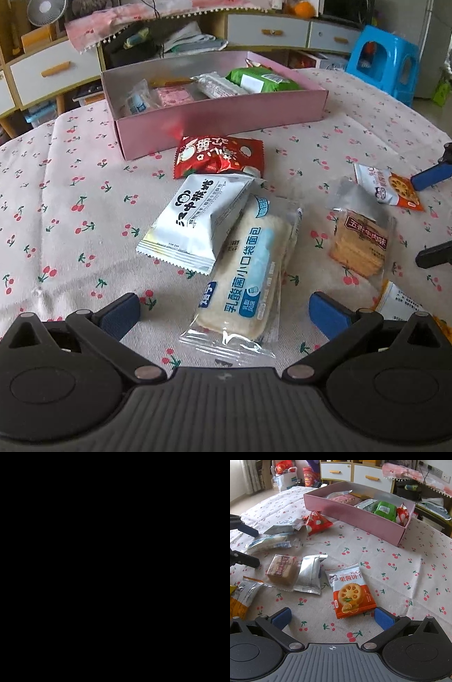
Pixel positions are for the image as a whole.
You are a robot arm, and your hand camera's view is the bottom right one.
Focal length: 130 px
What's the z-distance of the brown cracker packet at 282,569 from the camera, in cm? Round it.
16 cm or so.
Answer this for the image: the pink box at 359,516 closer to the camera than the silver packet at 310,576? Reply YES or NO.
NO
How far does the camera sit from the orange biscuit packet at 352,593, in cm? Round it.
I'd say 15 cm.
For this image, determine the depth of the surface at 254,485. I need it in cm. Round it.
156 cm, roughly.
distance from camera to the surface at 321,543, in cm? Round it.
The surface at 321,543 sits about 22 cm away.
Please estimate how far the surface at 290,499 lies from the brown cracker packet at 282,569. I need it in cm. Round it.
Looks like 35 cm.
